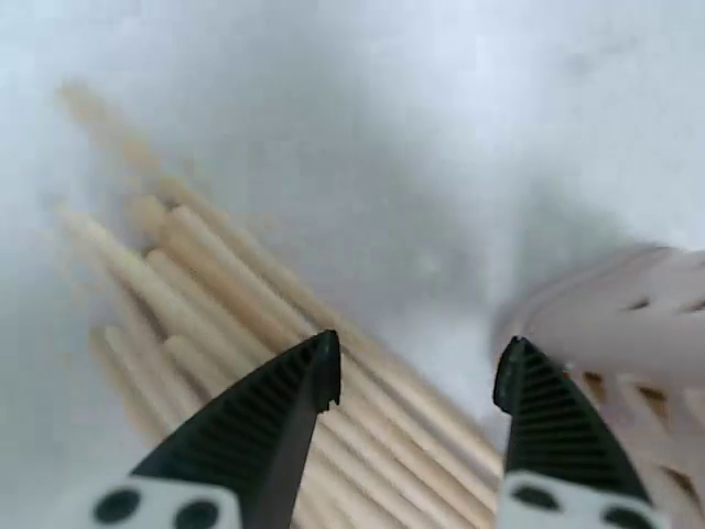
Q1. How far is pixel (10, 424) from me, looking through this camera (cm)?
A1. 12.7 cm

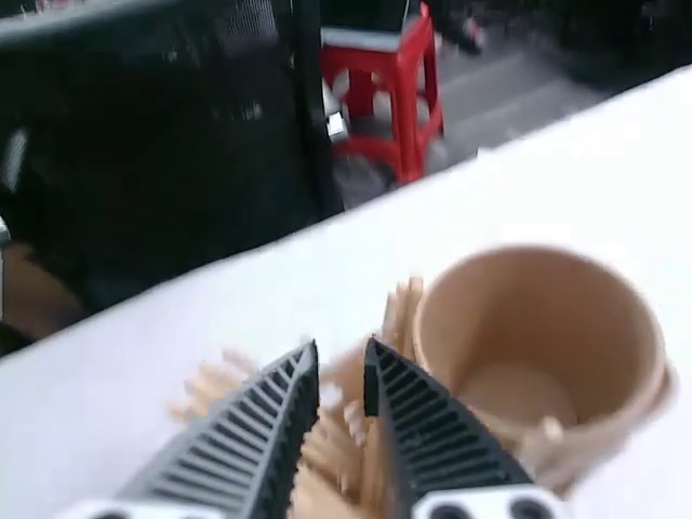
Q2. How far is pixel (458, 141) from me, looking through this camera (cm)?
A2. 161.3 cm

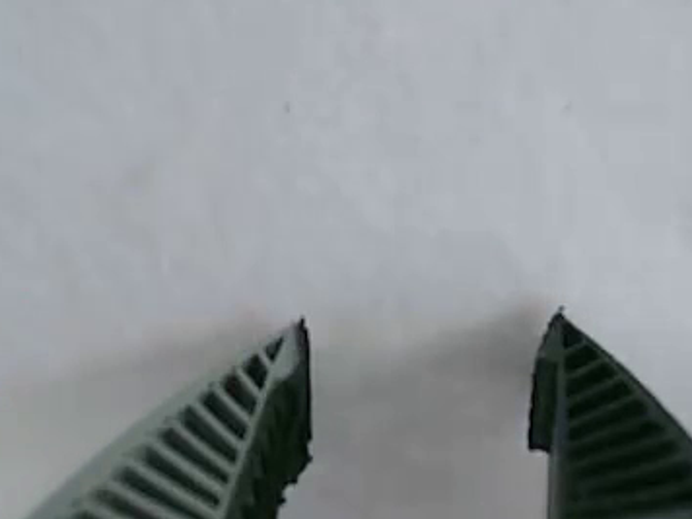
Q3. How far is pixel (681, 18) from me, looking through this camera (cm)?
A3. 13.2 cm

